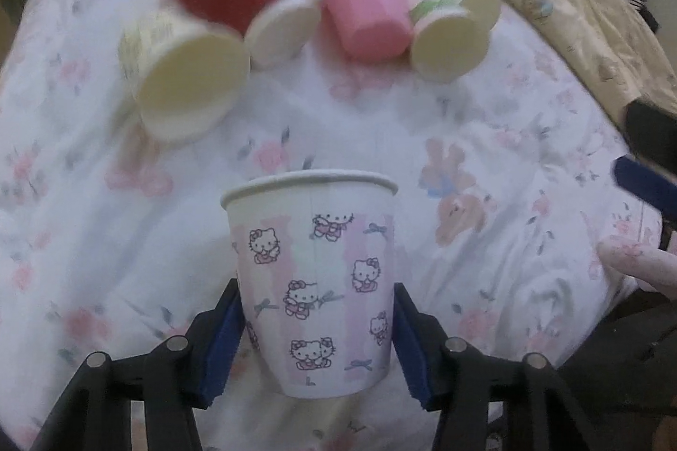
**Would a person facing the camera see the white cup at 186,68 to the right of the Hello Kitty cup at 312,235?**
Yes

**Setting something down next to the Hello Kitty cup at 312,235 but not between the white cup at 186,68 and the Hello Kitty cup at 312,235, which side of the Hello Kitty cup at 312,235 should it go, right or left?**
Right

**If the Hello Kitty cup at 312,235 were moved to exactly where the white cup at 186,68 is, would it look smaller in the photo?**
Yes

**Suppose a leash fixed at the camera lets a toy go as far as the Hello Kitty cup at 312,235 at most. Could the toy get to the white cup at 186,68?**
No

